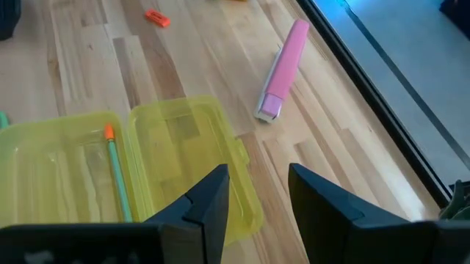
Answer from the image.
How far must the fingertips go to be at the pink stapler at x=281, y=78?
28.6 centimeters

